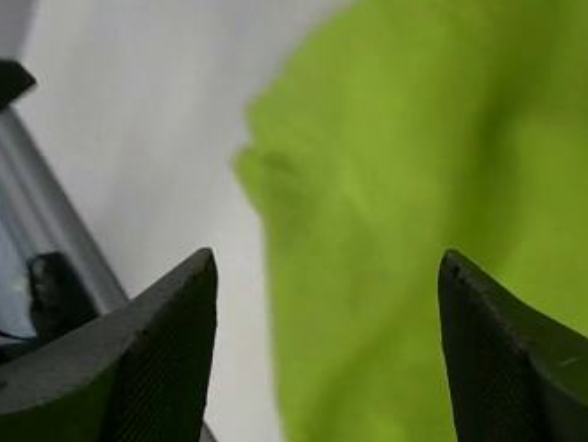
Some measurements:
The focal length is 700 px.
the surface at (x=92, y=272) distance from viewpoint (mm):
532
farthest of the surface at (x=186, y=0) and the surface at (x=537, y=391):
surface at (x=186, y=0)
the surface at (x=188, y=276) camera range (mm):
122
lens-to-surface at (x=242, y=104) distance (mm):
409
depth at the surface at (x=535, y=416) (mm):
83
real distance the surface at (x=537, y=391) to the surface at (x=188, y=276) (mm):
63
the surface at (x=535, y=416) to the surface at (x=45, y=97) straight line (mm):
595
